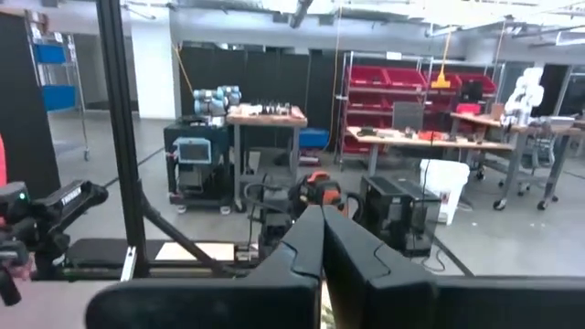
Input: In terms of depth, which comes first from the camera: the spot at x=256, y=58 or the spot at x=498, y=250?
Output: spot at x=498, y=250
Input: Please compute the straight-line distance between the spot at x=429, y=143 and the spot at x=224, y=25. [feet] Just the number.
Output: 11.6
Input: Which is the closer of the two, the spot at x=454, y=189 or the spot at x=501, y=129?
Output: spot at x=454, y=189
Input: What's the distance to the spot at x=429, y=143 from the camera position? [feet] Just the number.
Output: 10.2
Input: i need the depth for the spot at x=224, y=25
[feet] Just the number.
Output: 15.1
